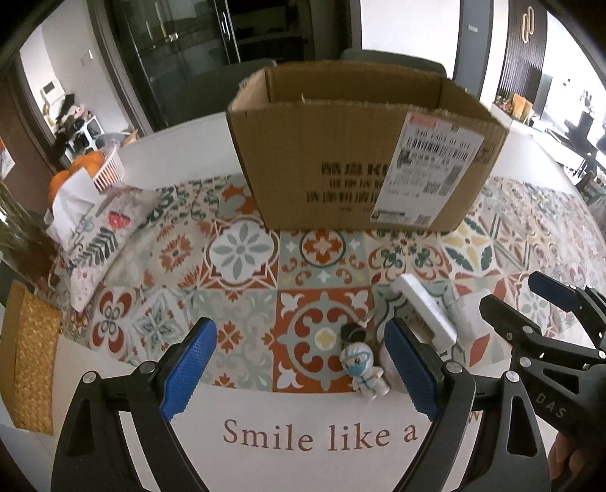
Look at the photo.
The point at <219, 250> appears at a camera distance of 27 centimetres.
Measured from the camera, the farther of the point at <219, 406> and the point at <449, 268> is the point at <449, 268>.
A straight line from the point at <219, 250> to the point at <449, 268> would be 27 centimetres long.
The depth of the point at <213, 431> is 16 centimetres.
